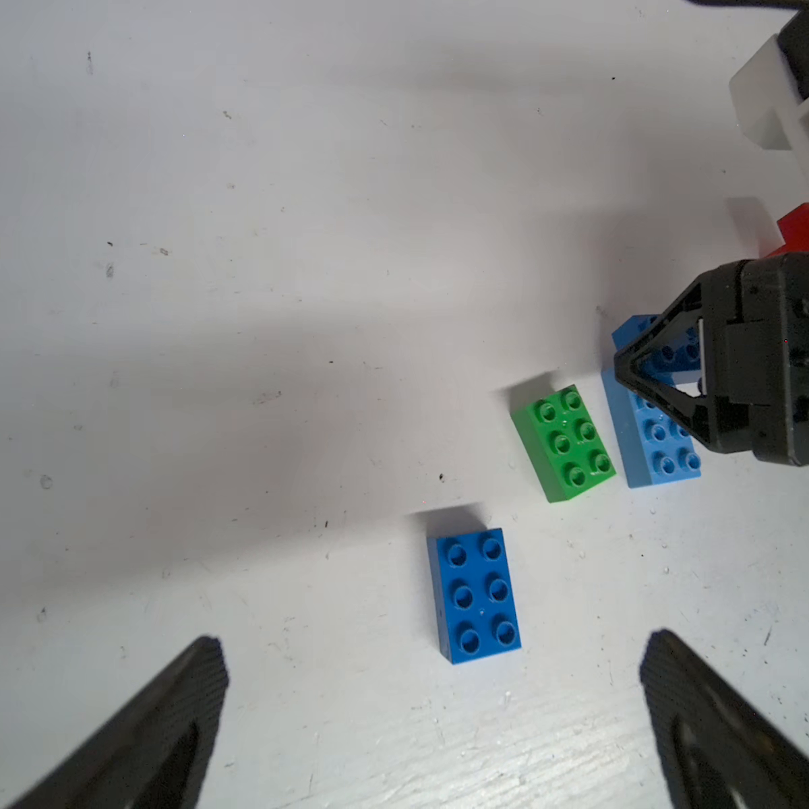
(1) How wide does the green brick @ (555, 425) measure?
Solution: 4 centimetres.
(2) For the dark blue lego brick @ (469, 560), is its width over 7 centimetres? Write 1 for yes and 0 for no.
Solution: 0
